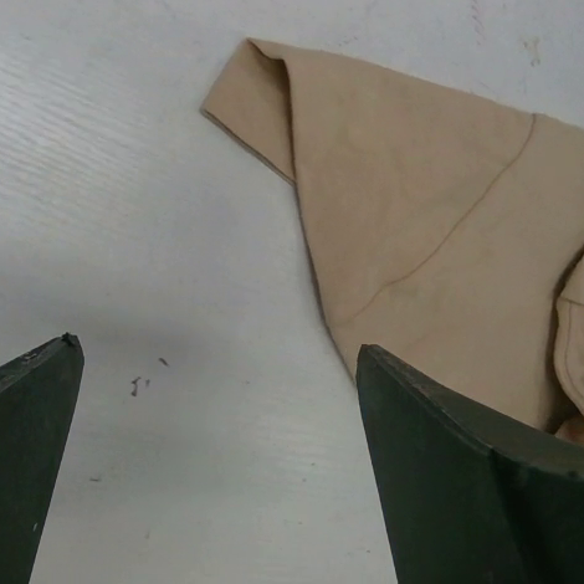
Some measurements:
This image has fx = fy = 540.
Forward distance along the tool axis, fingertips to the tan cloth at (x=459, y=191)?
5.9 inches
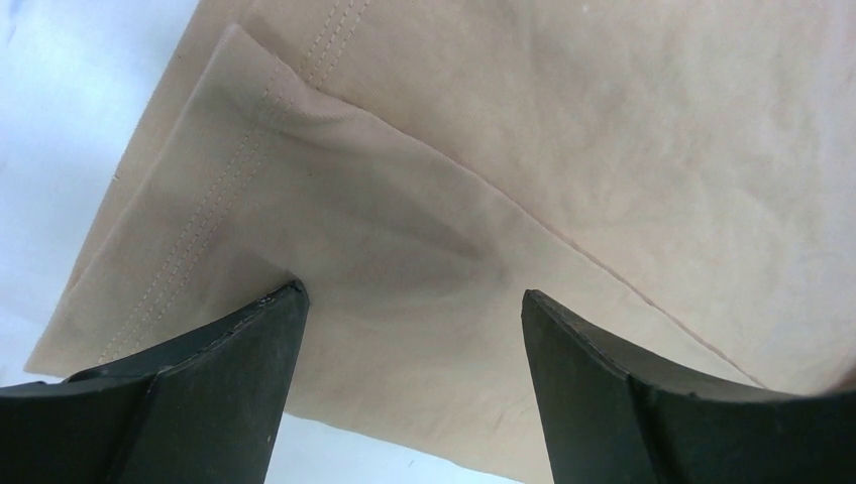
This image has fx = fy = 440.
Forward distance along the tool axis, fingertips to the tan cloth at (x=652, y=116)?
2.0 inches
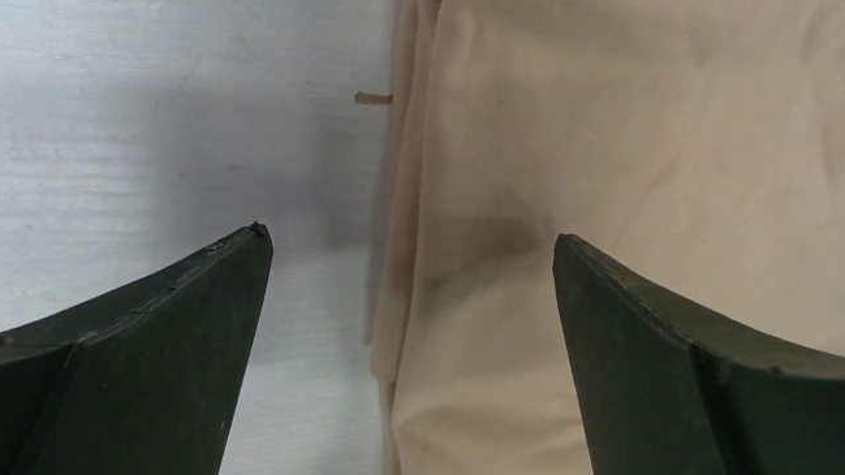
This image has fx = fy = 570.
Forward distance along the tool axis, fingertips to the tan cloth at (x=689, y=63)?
2.2 inches
